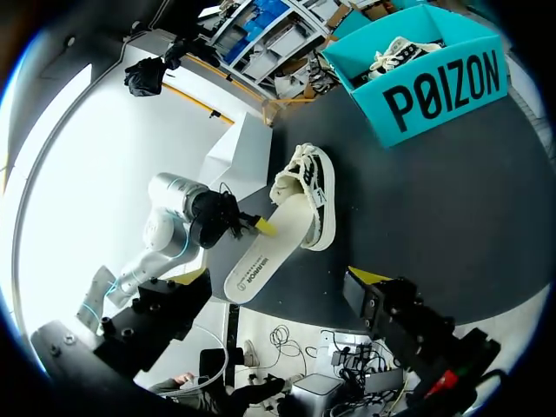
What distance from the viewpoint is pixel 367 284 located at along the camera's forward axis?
0.250 feet

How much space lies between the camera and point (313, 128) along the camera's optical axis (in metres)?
0.527

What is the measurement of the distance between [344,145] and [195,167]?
169.2cm

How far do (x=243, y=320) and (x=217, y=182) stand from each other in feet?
5.164

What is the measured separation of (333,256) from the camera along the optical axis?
334mm

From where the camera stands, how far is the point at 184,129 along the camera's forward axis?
5.564 ft

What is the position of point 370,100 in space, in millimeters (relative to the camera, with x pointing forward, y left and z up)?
(227, -143, 169)

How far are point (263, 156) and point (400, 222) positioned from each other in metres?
0.505

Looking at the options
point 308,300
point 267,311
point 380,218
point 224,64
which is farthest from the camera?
point 224,64

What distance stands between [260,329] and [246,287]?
4.832ft

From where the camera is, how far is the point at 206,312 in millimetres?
1475

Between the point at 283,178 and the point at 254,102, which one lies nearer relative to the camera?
the point at 283,178

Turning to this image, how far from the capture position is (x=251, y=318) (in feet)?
4.932

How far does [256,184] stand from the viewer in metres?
0.600

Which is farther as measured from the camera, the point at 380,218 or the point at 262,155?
the point at 262,155

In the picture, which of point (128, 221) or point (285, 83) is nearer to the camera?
point (128, 221)

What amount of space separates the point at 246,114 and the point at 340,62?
0.408 meters

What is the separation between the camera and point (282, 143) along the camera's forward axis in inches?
24.66

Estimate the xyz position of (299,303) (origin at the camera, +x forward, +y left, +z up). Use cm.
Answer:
(34.8, -4.1, -20.4)

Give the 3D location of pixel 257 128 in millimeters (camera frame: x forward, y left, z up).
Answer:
(660, 86, 307)

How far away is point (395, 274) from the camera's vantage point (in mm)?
234

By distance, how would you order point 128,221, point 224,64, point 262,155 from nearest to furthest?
point 262,155 → point 128,221 → point 224,64

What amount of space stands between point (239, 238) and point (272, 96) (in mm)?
2520
